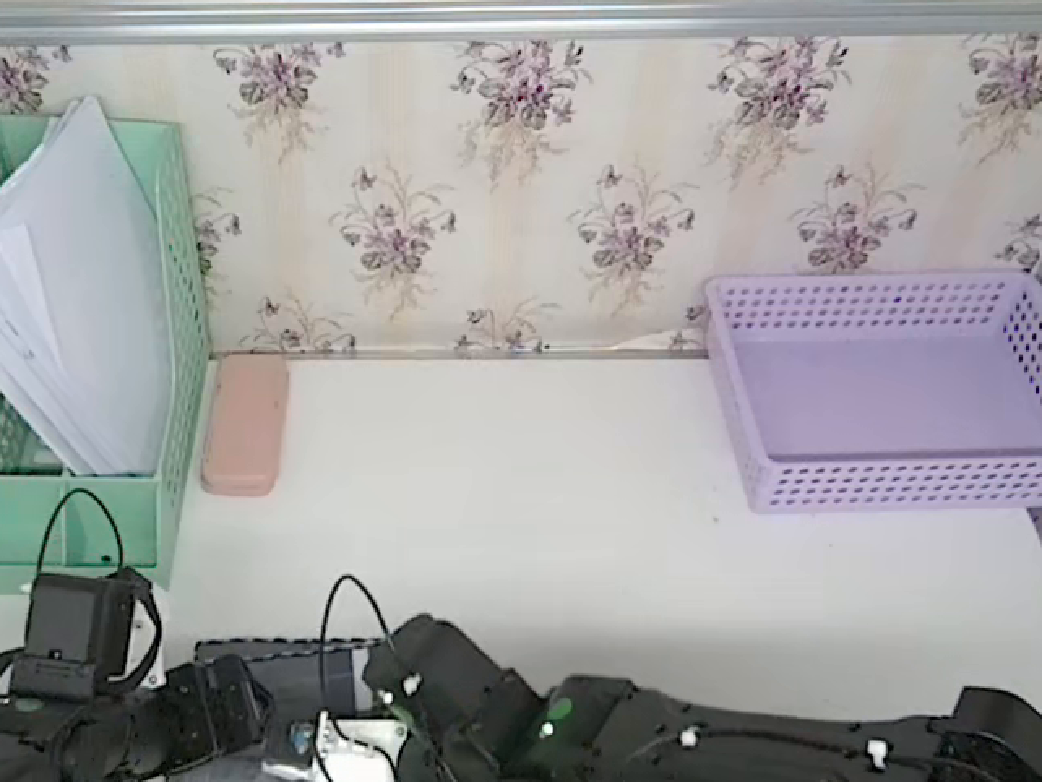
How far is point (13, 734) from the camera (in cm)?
62.5
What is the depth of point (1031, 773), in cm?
49.1
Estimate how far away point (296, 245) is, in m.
1.183
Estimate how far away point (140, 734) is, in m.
0.758
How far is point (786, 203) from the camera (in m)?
1.148
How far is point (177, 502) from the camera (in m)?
1.099
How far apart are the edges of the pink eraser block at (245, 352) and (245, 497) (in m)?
0.179
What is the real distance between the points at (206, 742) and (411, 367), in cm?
55.2
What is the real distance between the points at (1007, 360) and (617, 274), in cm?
41.2
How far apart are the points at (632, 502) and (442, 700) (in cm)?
48.8
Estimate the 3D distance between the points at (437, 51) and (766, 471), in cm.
46.8
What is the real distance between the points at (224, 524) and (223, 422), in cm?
11.7
